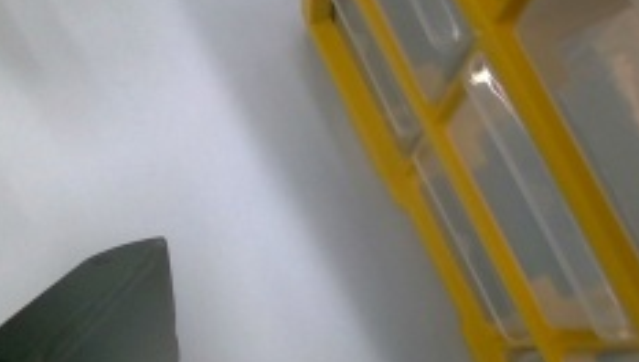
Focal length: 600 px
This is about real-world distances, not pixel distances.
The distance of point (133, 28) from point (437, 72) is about 24.8 centimetres.
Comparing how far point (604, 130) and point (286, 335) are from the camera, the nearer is point (604, 130).
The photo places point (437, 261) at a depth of 38.1 centimetres.
